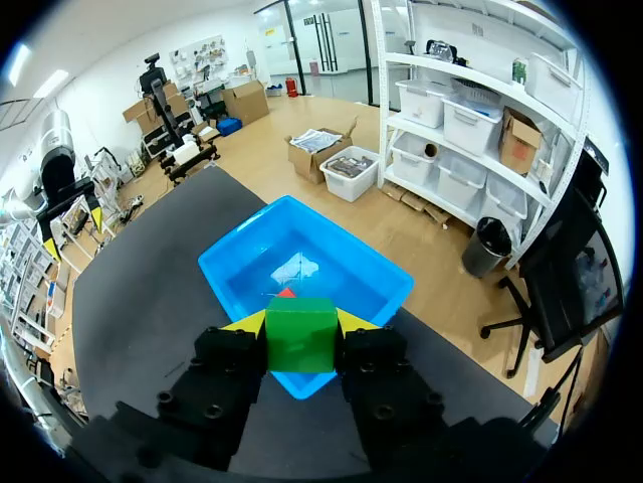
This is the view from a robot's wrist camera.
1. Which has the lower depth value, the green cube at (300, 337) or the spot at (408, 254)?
The green cube at (300, 337).
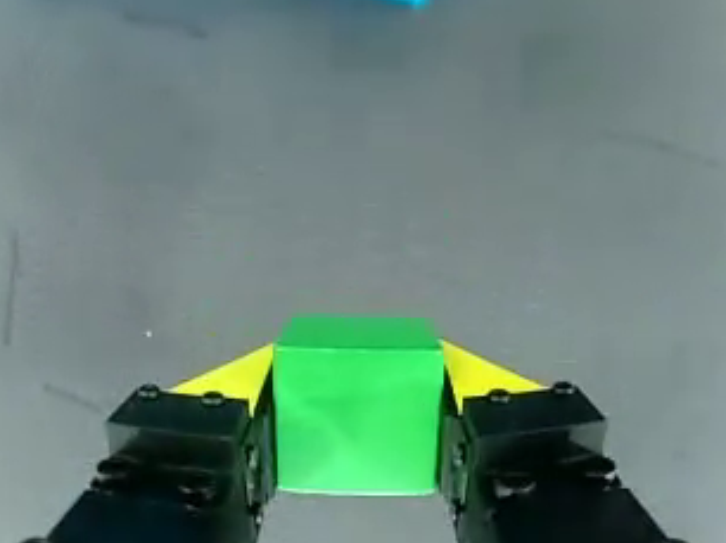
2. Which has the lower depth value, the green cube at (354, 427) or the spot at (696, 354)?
The green cube at (354, 427).
